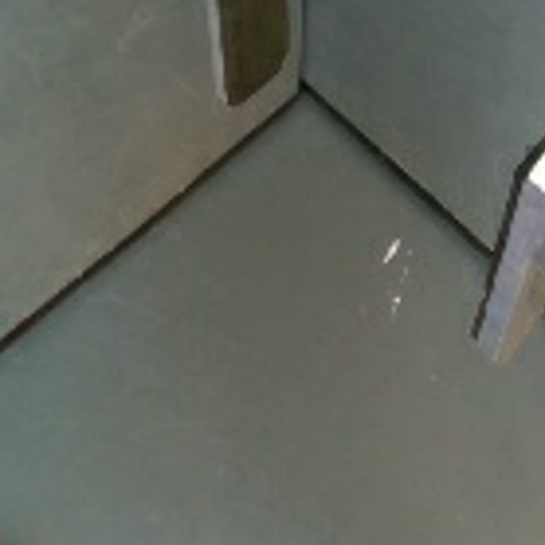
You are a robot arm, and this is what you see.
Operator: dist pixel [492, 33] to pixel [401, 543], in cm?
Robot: 22.9 cm
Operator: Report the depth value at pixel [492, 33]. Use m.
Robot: 0.361 m
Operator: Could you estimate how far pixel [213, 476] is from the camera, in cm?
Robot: 31.0 cm
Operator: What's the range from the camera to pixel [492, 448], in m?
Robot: 0.304 m
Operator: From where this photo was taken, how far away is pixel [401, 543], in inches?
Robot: 11.2 in
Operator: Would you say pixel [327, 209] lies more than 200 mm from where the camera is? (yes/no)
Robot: yes
